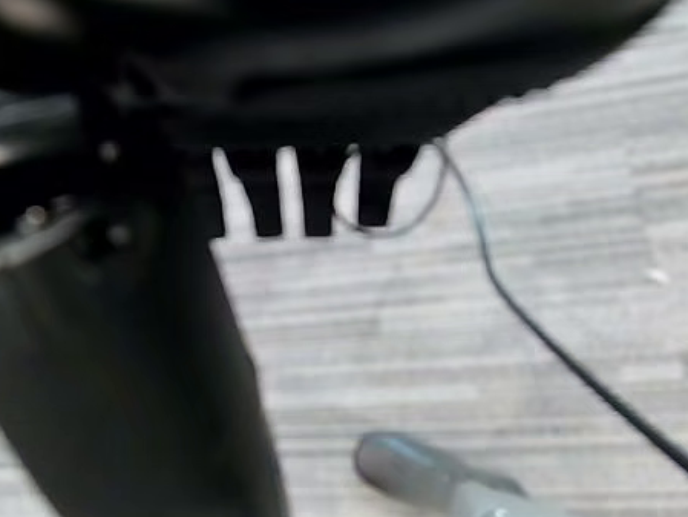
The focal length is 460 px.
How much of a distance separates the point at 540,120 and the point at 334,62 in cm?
62.5

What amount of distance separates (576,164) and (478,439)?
14.01 inches

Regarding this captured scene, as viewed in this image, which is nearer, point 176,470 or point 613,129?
point 176,470

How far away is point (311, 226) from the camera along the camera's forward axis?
158 mm

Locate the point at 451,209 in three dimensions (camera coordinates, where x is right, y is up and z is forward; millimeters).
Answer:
(138, 65, 609)

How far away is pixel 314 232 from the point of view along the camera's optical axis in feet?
0.529

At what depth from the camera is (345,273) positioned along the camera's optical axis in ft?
2.056

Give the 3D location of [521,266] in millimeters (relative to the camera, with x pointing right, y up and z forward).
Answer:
(217, -8, 586)

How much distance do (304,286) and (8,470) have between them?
547mm

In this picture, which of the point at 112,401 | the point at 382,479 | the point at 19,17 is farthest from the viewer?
the point at 382,479

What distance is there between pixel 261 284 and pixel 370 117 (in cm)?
60.1

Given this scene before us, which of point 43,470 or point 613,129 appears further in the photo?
point 613,129

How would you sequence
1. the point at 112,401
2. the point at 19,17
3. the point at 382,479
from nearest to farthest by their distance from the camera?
the point at 19,17
the point at 112,401
the point at 382,479

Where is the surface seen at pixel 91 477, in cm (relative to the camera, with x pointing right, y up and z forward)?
(-3.9, -3.4, 7.0)

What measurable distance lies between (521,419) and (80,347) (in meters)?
0.587

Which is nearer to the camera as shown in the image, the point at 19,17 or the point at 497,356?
the point at 19,17

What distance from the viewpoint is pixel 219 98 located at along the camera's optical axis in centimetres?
5.8

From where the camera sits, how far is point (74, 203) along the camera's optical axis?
0.058 metres

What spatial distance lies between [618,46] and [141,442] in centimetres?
8.9

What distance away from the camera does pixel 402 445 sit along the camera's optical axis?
539 mm

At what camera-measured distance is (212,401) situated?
0.078 m

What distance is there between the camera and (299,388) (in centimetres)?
61.4

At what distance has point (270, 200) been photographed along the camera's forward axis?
0.169m
